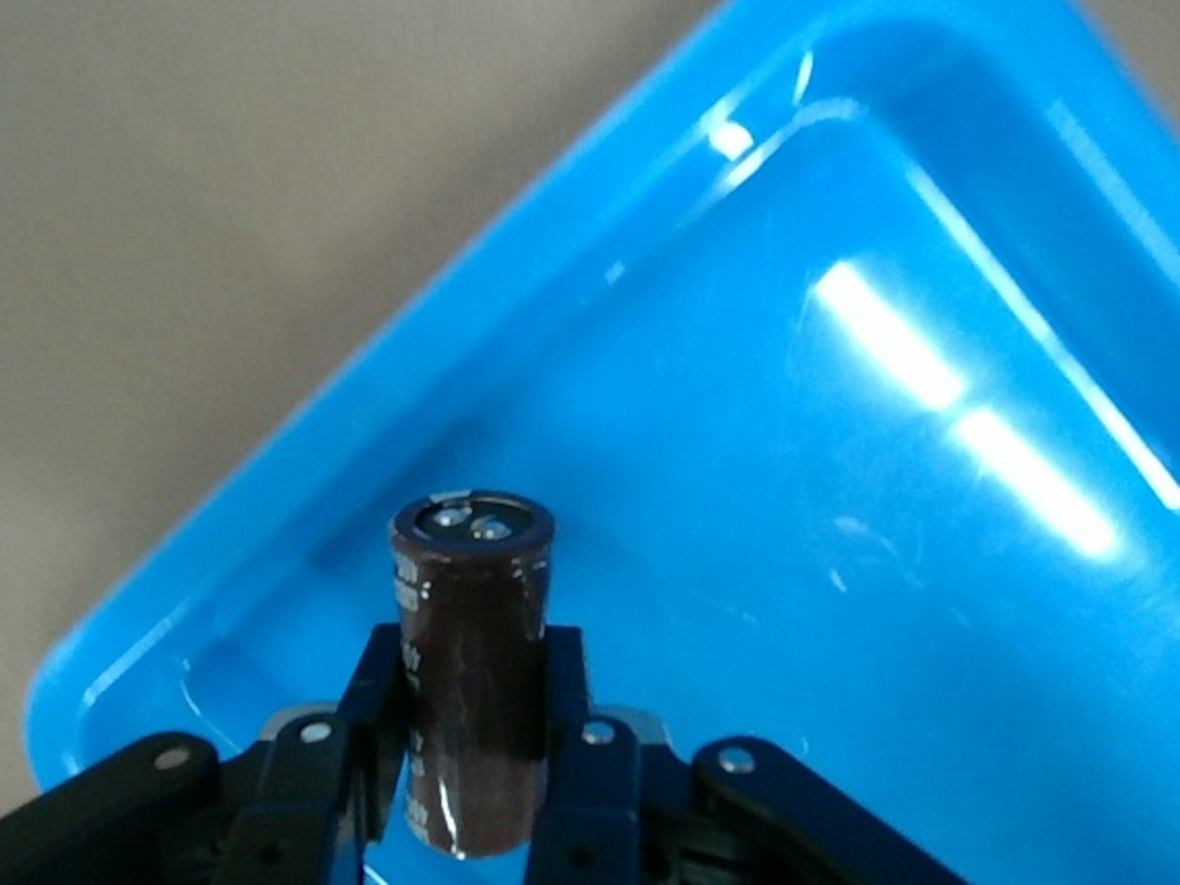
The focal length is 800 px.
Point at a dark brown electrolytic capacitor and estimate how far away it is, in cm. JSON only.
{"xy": [471, 549], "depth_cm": 13.3}
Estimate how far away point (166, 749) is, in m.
0.110
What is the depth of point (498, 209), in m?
0.171
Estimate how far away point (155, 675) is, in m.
0.185
